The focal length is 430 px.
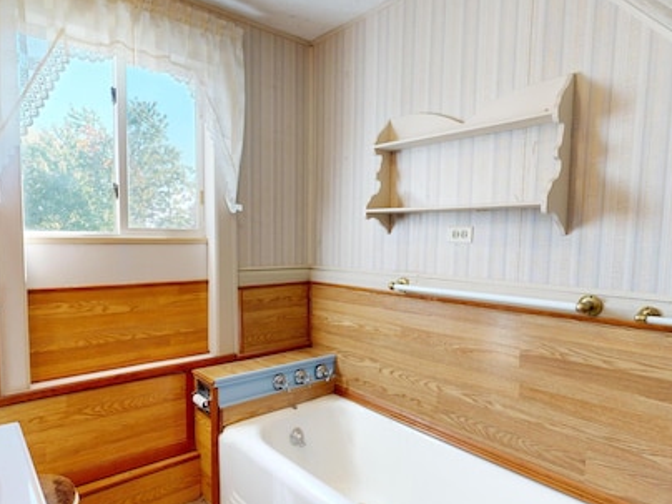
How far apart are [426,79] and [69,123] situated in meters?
1.62

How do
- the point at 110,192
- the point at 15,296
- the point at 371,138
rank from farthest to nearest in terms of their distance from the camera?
the point at 371,138 → the point at 110,192 → the point at 15,296

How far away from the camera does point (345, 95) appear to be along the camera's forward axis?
2428 mm

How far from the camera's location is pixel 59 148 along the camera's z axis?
1.74 metres

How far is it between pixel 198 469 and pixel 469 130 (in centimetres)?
204

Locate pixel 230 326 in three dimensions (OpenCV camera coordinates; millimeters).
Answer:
(-588, 409, 2255)

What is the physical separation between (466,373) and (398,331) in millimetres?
379

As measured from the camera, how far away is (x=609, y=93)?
5.12ft

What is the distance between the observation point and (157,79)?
2.05 meters

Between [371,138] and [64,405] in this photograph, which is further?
[371,138]

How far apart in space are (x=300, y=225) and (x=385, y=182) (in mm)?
647

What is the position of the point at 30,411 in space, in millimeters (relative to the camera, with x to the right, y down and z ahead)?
(-1276, 665, 1611)

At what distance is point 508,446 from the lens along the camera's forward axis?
1.76 metres

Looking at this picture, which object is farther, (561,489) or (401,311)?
(401,311)

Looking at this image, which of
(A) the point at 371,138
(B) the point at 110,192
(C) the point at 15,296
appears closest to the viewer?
(C) the point at 15,296

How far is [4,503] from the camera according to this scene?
27.3 inches

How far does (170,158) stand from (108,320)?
854mm

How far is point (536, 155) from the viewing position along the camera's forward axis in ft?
5.66

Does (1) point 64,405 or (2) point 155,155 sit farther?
(2) point 155,155

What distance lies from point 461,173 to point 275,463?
1450 millimetres

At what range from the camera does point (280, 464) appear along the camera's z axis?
1.65 metres

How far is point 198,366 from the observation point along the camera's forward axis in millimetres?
2126

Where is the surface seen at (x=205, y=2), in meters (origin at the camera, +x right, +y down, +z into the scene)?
(-0.66, -1.23, 2.09)
